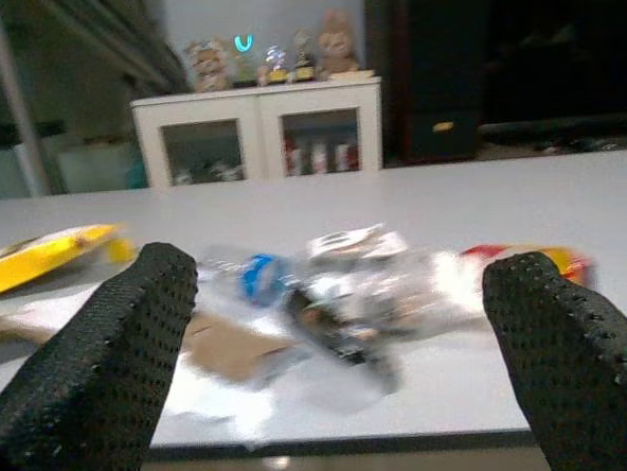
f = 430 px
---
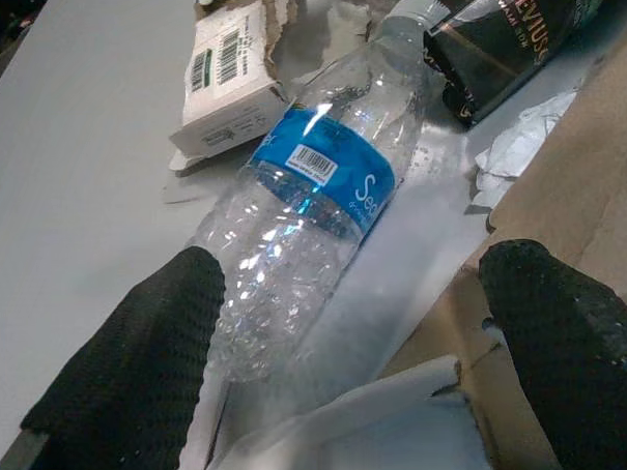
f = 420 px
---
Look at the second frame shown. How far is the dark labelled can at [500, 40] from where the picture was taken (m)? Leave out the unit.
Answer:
0.140
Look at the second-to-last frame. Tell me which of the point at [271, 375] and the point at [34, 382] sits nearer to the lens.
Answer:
point at [34, 382]
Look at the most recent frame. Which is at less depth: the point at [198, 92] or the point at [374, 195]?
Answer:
point at [374, 195]
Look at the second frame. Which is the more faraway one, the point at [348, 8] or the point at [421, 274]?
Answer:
point at [348, 8]
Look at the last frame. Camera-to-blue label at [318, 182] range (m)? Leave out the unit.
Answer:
0.130
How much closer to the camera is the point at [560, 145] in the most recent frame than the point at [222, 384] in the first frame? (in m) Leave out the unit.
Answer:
0.187
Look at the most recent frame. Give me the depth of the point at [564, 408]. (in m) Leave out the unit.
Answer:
0.069
